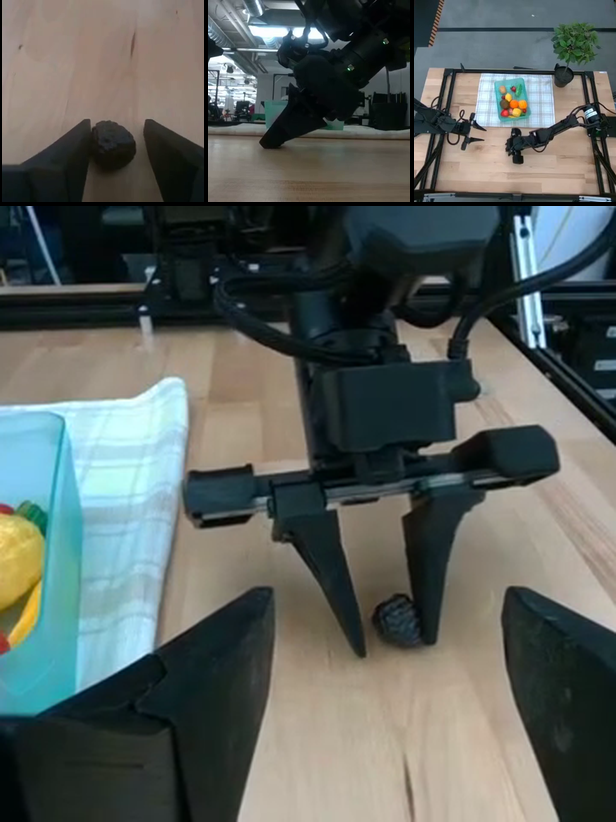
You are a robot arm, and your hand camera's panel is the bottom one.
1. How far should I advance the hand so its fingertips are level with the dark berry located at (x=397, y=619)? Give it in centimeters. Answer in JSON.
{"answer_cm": 14.8}
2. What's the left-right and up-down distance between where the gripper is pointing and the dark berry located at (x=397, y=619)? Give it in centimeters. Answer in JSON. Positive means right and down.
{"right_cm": 1.8, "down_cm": 8.6}
